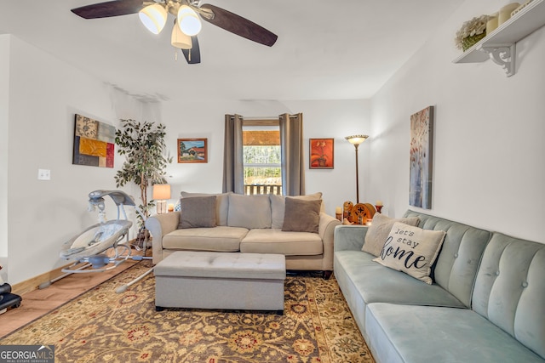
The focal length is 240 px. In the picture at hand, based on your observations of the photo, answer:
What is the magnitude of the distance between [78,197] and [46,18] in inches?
73.8

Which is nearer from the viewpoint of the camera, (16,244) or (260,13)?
(260,13)

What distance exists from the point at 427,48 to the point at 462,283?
2056 millimetres

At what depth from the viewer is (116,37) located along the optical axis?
88.2 inches

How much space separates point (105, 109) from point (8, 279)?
2.23m

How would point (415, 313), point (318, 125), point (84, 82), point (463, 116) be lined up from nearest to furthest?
1. point (415, 313)
2. point (463, 116)
3. point (84, 82)
4. point (318, 125)

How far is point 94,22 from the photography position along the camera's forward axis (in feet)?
6.61

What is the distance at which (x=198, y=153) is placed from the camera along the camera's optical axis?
415 centimetres

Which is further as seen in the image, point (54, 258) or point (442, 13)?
point (54, 258)

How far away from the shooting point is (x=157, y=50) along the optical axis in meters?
2.47

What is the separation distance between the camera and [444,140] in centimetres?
200

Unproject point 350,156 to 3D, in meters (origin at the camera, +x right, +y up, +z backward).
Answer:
(1.28, 0.40, -4.01)

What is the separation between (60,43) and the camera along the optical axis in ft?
7.82

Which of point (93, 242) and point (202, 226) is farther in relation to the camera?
point (202, 226)

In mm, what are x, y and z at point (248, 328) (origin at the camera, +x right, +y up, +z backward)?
(-177, -1074, -1785)

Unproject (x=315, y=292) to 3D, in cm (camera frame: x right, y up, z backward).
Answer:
(42, -107, -237)

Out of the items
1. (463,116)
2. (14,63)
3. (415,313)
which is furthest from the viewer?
(14,63)

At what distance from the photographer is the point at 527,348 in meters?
0.99

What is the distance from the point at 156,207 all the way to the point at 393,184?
3548mm

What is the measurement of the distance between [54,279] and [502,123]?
406 centimetres

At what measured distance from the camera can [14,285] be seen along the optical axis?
7.38 ft

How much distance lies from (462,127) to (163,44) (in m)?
2.67

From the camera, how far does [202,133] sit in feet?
13.6
